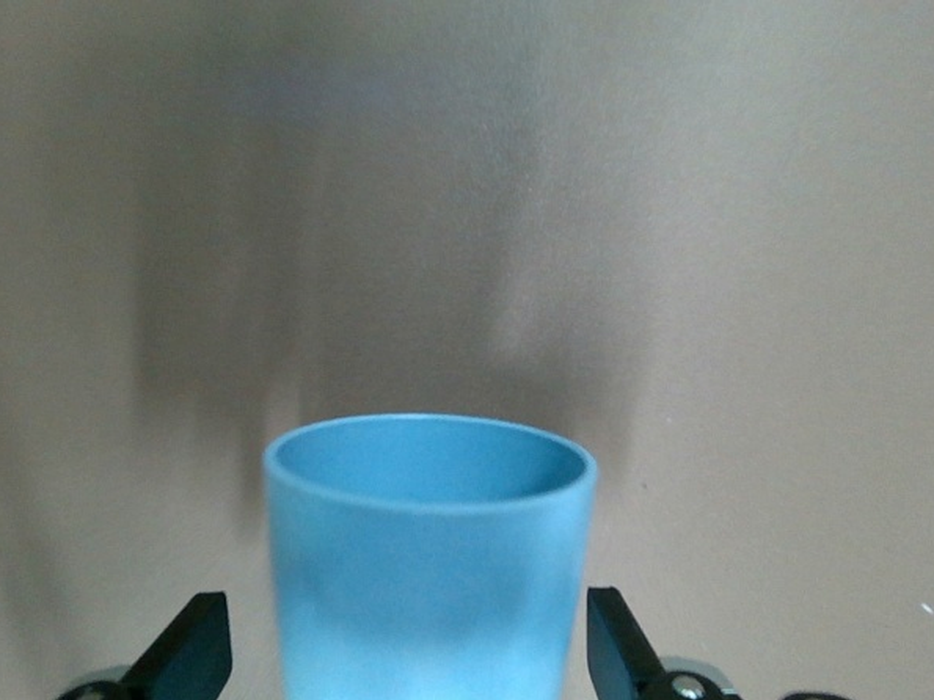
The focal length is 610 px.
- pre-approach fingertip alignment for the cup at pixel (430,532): 7 mm to the right, 36 mm up
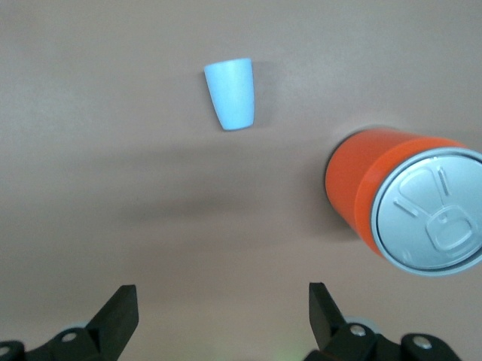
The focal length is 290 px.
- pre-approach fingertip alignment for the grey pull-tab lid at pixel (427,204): 234 mm to the right, 10 mm up
